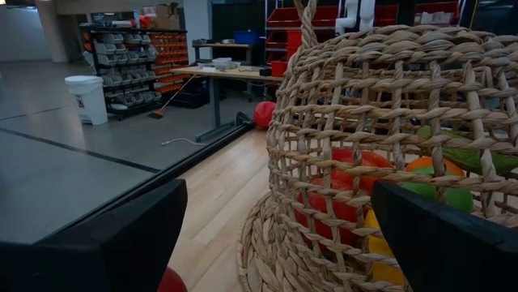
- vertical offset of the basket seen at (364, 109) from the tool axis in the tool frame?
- up by 1.7 cm
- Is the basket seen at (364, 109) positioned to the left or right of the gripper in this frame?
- right
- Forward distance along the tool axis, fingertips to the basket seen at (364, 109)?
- 8.9 cm
